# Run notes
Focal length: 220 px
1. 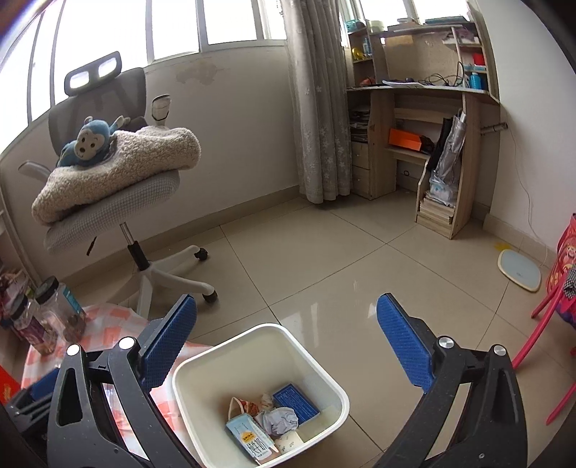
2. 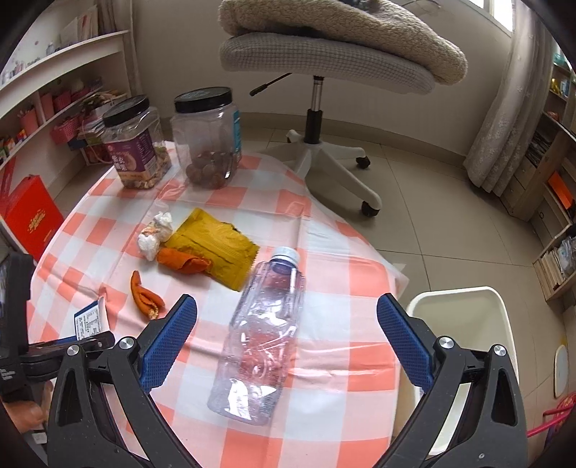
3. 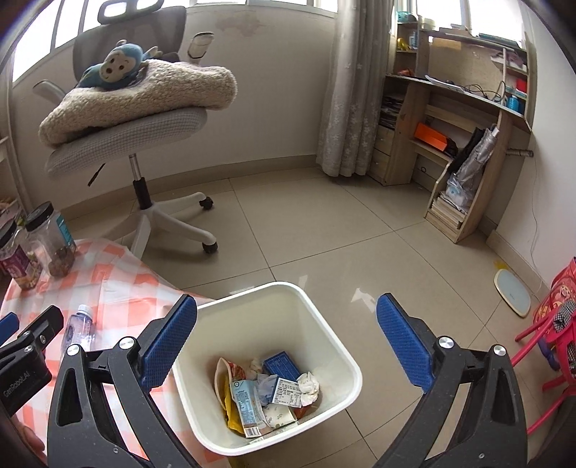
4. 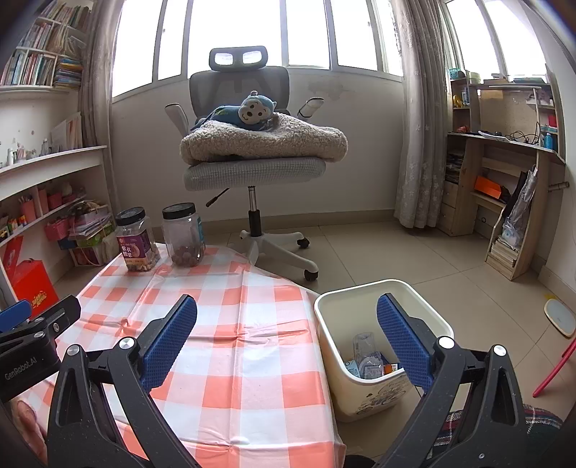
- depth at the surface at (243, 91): 97.3 centimetres
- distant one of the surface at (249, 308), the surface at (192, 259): the surface at (192, 259)
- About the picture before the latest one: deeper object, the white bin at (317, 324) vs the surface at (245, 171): the surface at (245, 171)
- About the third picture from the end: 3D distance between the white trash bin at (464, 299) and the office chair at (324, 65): 44.5 centimetres
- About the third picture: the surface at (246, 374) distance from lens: 42.7 centimetres
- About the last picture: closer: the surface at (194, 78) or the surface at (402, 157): the surface at (194, 78)
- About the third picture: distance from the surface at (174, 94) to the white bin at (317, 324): 54.3 centimetres
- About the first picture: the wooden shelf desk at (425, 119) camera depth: 98.0 centimetres
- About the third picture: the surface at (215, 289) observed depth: 65.3 centimetres
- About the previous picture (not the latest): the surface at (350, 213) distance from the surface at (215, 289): 69.7 centimetres
